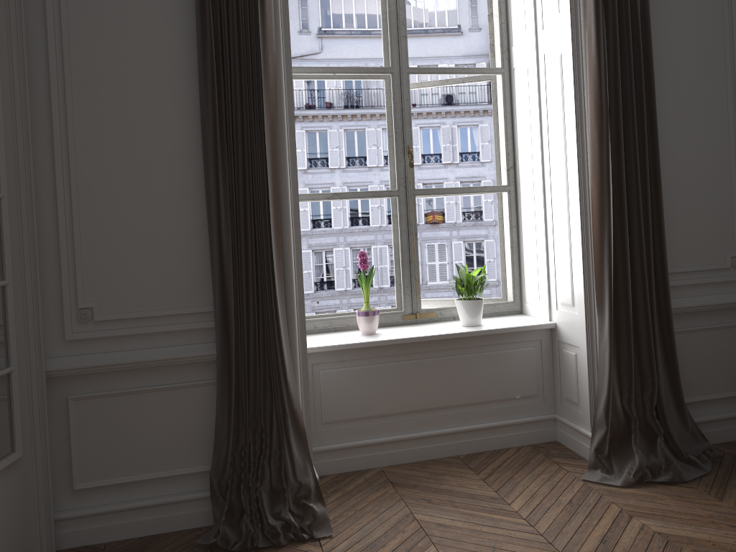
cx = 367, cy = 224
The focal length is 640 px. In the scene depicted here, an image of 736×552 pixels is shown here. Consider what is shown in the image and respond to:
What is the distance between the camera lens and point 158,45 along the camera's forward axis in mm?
2846

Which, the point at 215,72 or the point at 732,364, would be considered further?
the point at 732,364

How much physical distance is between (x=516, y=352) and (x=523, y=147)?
1.23 metres

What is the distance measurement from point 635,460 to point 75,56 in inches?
126

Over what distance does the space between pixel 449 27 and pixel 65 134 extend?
4916mm

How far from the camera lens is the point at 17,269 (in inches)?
99.6

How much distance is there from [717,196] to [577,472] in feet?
5.59

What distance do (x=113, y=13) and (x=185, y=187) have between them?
82 cm

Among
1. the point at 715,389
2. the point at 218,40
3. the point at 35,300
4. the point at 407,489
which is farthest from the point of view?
the point at 715,389

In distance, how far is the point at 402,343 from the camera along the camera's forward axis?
3.48 m

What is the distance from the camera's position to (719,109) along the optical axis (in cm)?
356

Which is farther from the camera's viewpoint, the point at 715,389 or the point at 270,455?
the point at 715,389

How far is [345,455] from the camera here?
3.39 metres

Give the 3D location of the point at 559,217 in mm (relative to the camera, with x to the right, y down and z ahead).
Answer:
(1067, -39, 3539)

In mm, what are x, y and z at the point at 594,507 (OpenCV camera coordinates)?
(1015, 1269, 2853)

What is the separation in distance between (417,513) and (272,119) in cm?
189

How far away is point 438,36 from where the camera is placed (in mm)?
6801

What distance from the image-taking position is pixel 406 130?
3807mm

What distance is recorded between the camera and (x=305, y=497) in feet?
9.19

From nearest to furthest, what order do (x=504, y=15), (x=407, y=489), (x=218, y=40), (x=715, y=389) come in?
(x=218, y=40), (x=407, y=489), (x=715, y=389), (x=504, y=15)

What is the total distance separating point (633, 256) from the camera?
3287 millimetres

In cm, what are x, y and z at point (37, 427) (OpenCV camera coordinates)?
(-134, 83, 259)
